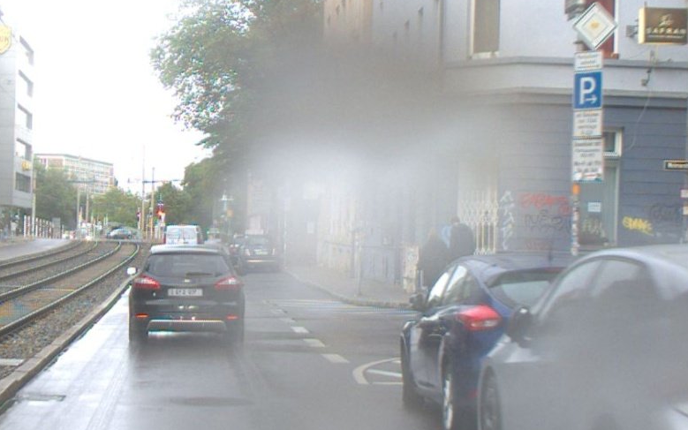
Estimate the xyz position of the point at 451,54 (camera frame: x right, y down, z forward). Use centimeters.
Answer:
(259, -372, 3512)

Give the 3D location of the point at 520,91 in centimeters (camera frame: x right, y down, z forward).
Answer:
(410, -275, 3392)

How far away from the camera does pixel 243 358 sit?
19592 mm

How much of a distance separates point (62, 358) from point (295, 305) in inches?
661

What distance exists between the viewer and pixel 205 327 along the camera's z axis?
68.5ft

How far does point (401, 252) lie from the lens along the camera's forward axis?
4184cm

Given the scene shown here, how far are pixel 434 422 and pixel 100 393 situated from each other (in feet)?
13.0

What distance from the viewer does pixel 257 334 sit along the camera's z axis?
842 inches

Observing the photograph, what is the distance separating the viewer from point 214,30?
73.4m

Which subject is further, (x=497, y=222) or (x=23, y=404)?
(x=497, y=222)

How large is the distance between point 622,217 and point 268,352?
15.4m

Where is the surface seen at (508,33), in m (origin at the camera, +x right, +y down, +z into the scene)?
(3.83, -4.06, 34.10)

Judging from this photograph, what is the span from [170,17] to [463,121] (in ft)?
151

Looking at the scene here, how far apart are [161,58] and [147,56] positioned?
2499mm

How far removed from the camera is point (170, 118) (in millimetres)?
74285

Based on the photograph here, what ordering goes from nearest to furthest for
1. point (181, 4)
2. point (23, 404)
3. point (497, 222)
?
1. point (23, 404)
2. point (497, 222)
3. point (181, 4)

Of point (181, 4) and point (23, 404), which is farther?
point (181, 4)

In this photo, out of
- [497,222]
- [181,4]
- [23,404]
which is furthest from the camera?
[181,4]

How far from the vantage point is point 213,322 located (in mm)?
21011

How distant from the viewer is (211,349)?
70.0ft

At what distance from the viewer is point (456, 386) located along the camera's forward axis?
11.8 metres

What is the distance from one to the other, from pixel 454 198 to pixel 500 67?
3188mm
